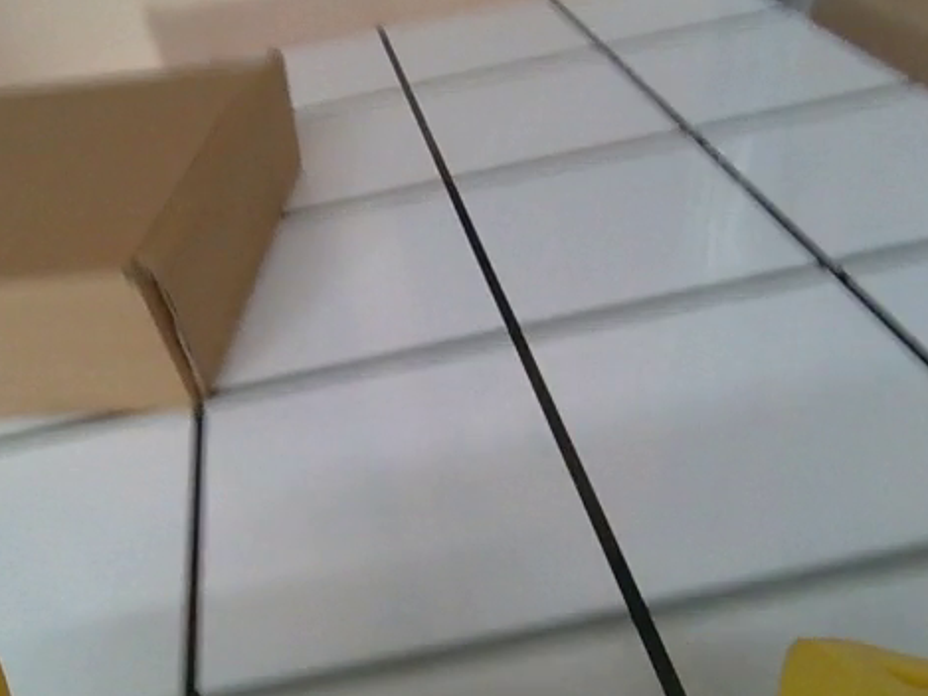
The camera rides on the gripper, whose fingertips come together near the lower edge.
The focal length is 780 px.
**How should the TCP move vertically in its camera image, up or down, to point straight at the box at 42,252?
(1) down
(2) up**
2

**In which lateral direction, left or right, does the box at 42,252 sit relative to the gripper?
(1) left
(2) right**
1

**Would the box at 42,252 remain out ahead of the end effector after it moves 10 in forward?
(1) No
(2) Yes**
1

